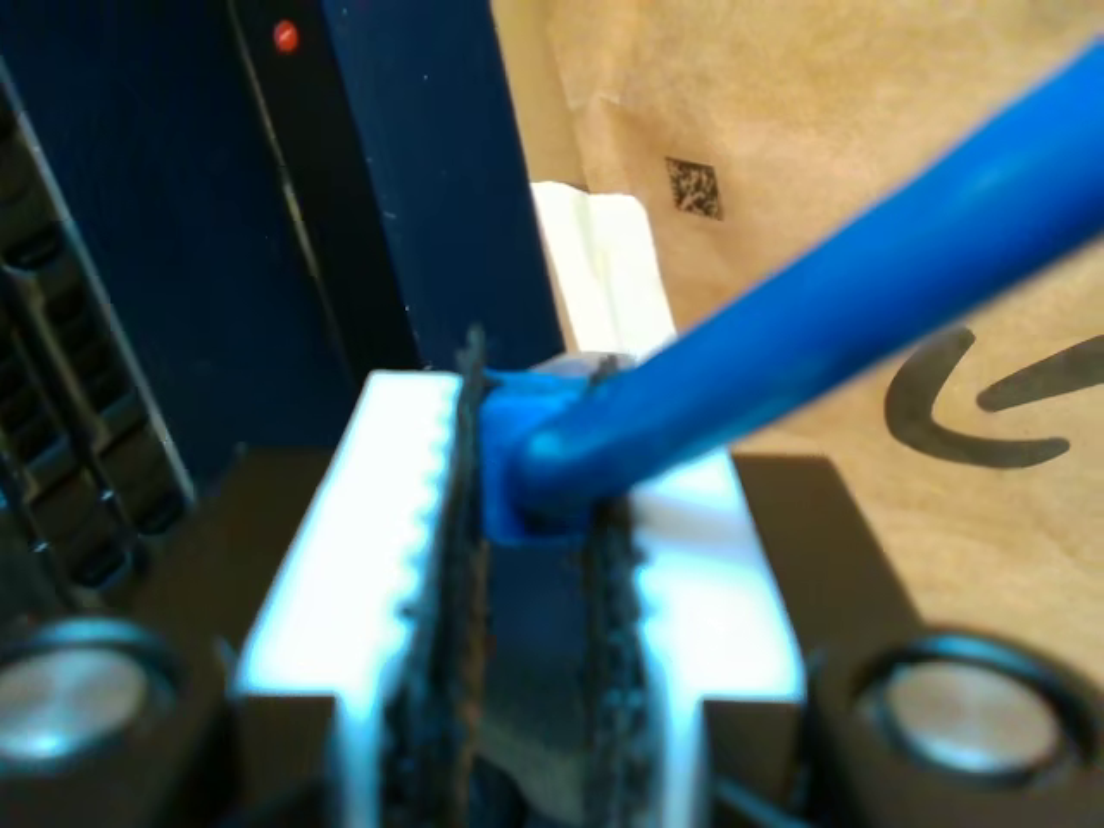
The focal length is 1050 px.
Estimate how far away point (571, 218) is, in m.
0.368
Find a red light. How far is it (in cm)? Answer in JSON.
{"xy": [285, 35], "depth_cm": 42.8}
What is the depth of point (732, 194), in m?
0.322
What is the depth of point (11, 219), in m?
0.320
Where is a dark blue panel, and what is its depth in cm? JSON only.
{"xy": [433, 192], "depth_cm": 45.0}
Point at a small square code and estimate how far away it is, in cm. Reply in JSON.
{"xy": [694, 188], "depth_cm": 33.0}
